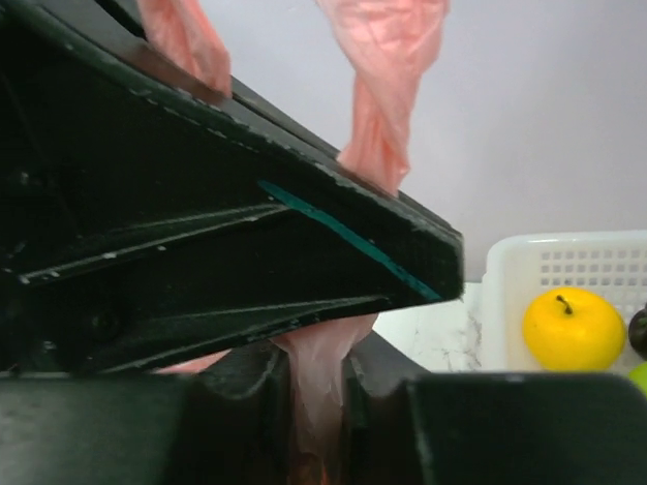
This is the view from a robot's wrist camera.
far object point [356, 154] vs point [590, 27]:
point [590, 27]
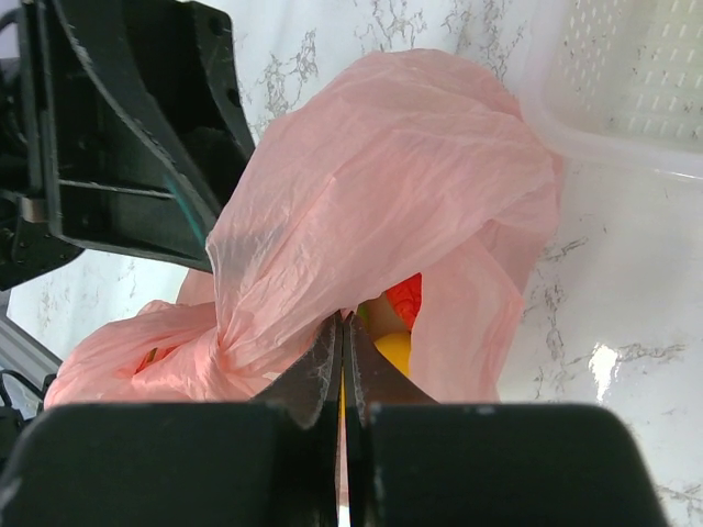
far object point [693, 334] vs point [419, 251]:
point [693, 334]
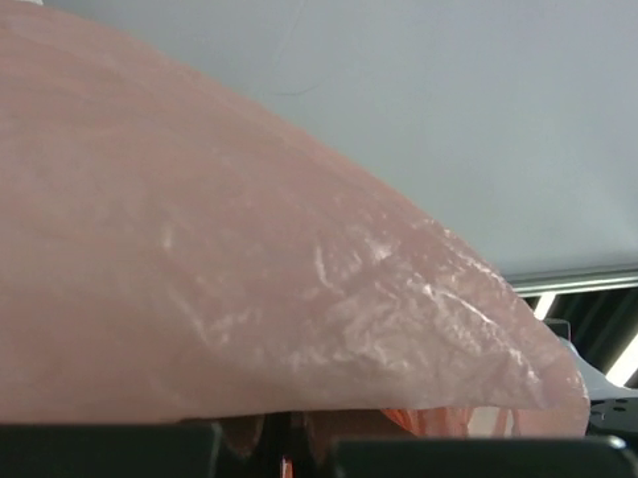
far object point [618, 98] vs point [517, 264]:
point [517, 264]
